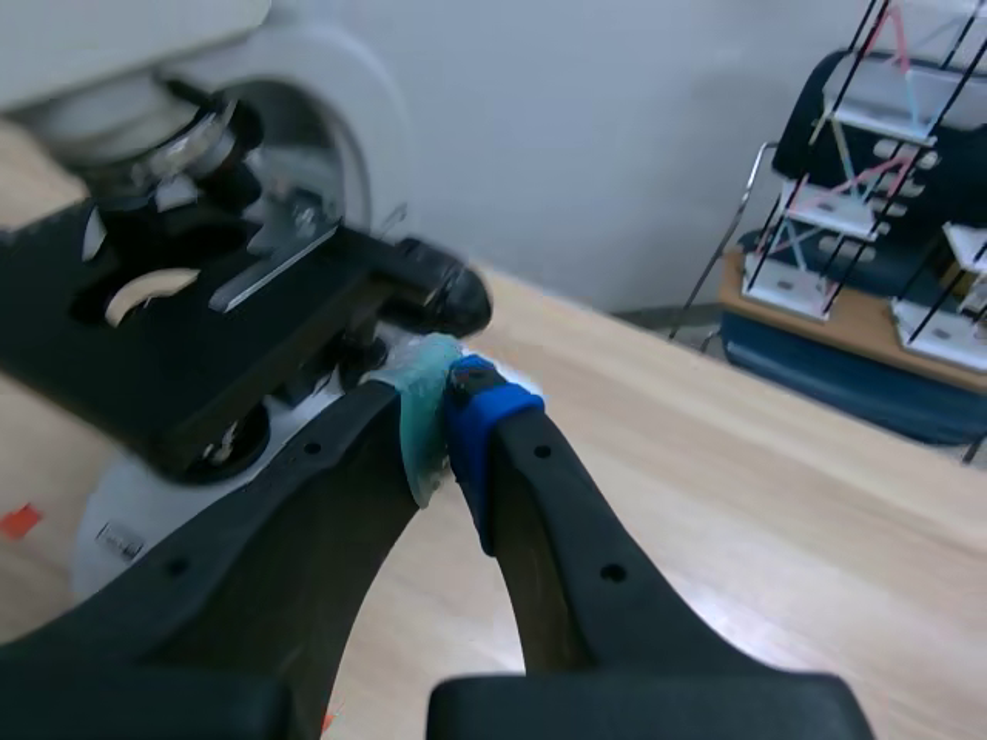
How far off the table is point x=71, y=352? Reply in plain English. Its height is 0.188 m.
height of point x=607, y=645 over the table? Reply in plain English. It's 0.295 m up.
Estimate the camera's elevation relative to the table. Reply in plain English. The camera is at 0.353 m.
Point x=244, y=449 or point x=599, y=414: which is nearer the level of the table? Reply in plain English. It's point x=599, y=414.
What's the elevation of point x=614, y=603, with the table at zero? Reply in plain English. Its height is 0.293 m.
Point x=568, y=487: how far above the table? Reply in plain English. Its height is 0.286 m.
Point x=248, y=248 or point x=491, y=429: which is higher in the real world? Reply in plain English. It's point x=491, y=429.
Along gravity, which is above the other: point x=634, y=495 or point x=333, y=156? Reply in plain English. It's point x=333, y=156.
